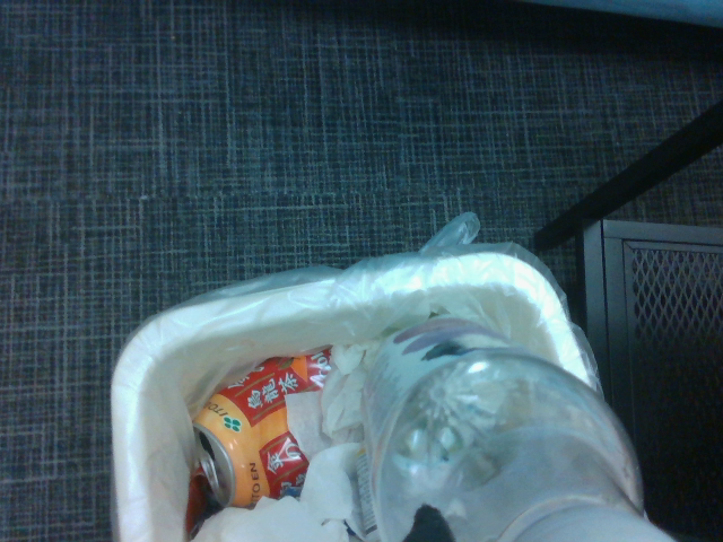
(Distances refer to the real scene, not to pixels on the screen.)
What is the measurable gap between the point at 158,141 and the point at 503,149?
401 mm

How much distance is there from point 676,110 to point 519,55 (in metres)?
0.224

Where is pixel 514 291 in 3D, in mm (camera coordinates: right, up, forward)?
(79, -15, 359)

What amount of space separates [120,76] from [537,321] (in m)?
0.610

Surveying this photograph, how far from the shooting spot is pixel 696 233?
729 mm

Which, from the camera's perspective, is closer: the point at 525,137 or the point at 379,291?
the point at 379,291

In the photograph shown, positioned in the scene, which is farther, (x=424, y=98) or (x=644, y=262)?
(x=424, y=98)

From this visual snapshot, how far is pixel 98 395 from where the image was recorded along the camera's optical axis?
0.699m

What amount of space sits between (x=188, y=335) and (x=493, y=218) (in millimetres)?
531

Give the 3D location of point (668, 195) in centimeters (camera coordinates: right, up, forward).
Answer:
(38.2, 8.6, 86.7)

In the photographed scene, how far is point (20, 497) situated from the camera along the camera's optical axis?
2.207ft

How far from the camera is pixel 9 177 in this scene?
741mm

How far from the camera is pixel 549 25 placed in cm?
87.4

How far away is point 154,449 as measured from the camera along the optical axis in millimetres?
340

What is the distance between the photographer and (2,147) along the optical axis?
0.749m

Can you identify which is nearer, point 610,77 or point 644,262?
point 644,262

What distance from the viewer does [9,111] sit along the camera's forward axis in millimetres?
760
